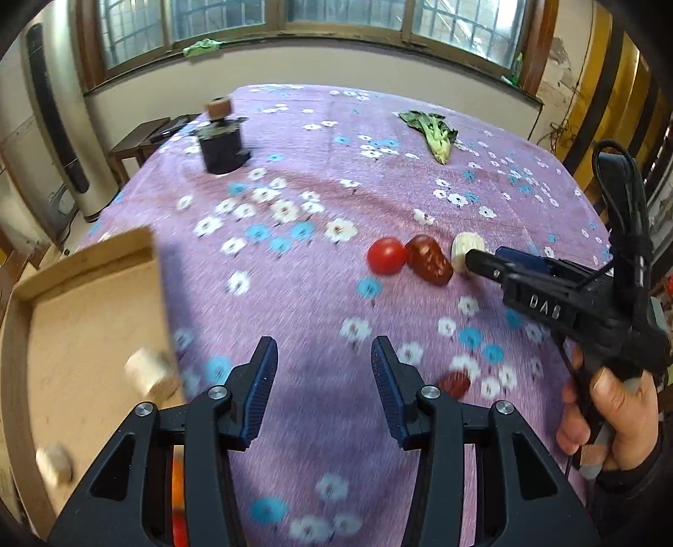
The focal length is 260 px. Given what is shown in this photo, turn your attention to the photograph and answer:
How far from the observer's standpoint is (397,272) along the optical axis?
21.6 centimetres

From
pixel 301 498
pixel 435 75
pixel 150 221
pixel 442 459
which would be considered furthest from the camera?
pixel 435 75

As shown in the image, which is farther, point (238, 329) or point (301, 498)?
point (238, 329)

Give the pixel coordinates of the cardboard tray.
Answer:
(84, 261)

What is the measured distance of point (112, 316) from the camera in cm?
16.7

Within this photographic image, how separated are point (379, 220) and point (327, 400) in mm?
169

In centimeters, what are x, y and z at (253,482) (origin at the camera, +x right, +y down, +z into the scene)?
(-4.4, 13.0, 12.1)

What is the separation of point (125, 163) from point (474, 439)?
178.3cm

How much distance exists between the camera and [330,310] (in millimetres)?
195

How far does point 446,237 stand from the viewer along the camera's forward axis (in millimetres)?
231

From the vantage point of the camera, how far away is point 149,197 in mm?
254

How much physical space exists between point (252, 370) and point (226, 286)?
4.89 inches

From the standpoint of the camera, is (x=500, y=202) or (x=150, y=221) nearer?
(x=150, y=221)

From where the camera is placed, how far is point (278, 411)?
151mm

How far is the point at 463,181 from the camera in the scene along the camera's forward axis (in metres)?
0.31

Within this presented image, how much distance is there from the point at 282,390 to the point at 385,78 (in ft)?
4.22

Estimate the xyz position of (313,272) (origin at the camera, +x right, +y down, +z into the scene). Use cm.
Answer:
(-0.8, -0.3, 21.3)

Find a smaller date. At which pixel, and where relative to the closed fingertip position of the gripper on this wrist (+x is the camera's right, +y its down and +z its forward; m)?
(454,384), offset (0.087, 0.037, 0.017)

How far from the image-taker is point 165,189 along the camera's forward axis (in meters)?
0.26
